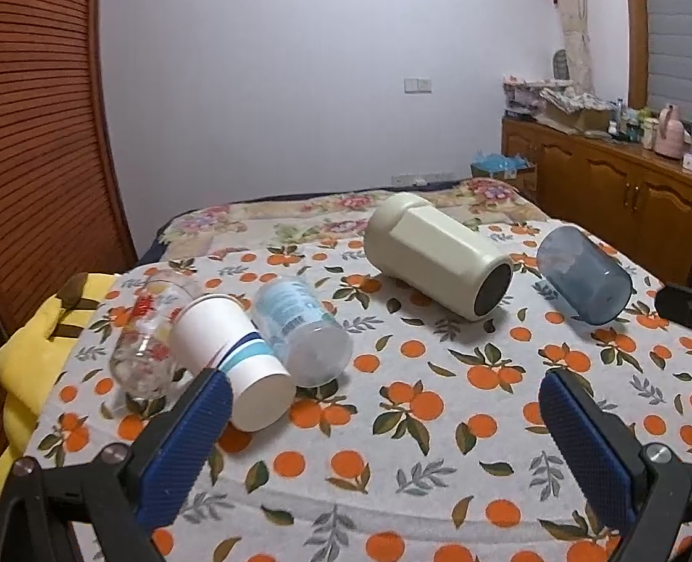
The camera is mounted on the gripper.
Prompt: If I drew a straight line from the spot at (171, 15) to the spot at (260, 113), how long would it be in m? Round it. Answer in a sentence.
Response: The 3D distance between the spot at (171, 15) and the spot at (260, 113) comes to 0.8 metres.

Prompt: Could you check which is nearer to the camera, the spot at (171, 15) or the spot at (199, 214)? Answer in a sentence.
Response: Looking at the spot at (171, 15) and the spot at (199, 214), the camera sits closer to the spot at (199, 214).

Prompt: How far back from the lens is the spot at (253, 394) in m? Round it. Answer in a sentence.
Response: The depth of the spot at (253, 394) is 0.2 metres.

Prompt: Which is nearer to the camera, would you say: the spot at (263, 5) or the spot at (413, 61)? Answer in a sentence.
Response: Between the spot at (263, 5) and the spot at (413, 61), the one more in the foreground is the spot at (263, 5).

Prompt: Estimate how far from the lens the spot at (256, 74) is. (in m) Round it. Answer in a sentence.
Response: From the viewpoint of this photo, the spot at (256, 74) is 1.9 metres away.

